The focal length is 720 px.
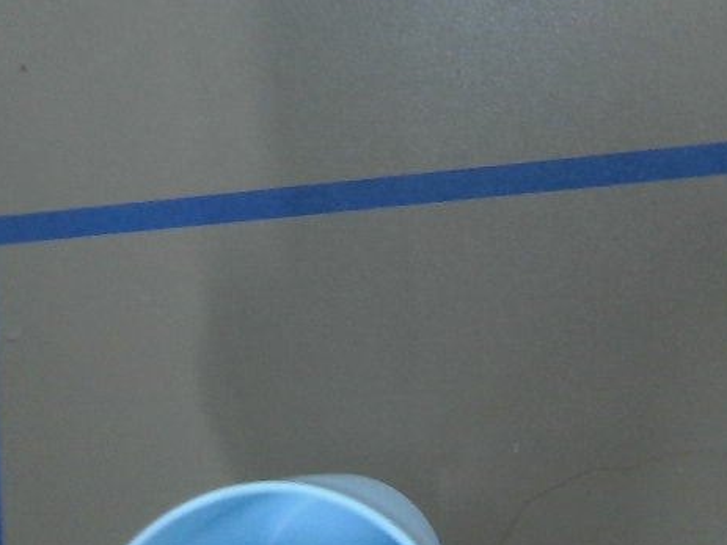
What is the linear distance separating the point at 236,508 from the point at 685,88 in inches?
7.23

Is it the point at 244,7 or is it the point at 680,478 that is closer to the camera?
the point at 680,478

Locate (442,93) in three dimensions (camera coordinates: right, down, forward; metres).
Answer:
(0.025, -0.057, 0.227)

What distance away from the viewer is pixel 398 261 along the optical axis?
0.742ft

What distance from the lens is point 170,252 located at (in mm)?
237

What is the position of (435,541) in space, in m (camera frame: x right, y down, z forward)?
(0.021, 0.078, 0.211)

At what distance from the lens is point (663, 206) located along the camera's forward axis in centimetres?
21.5

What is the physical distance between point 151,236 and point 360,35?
9.4cm

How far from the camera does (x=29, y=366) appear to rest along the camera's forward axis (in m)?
0.242

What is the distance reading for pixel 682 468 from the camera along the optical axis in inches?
8.27

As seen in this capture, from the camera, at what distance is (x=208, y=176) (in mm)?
237

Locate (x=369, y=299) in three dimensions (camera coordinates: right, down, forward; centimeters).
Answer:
(0.2, 0.8, 22.7)

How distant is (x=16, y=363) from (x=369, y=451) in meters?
0.119

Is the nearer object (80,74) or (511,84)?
(511,84)

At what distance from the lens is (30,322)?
0.243 metres

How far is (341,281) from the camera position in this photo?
22.9cm

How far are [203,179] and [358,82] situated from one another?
0.059 meters

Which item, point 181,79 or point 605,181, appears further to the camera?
point 181,79

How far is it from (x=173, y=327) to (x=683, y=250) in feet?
0.526

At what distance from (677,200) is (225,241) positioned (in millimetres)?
141

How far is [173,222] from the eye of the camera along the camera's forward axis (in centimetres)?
23.8
